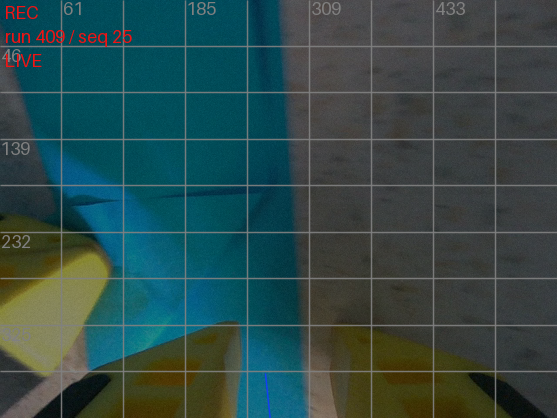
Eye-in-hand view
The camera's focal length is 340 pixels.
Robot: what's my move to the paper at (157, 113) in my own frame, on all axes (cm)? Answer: 4 cm to the left, 5 cm up, 3 cm forward
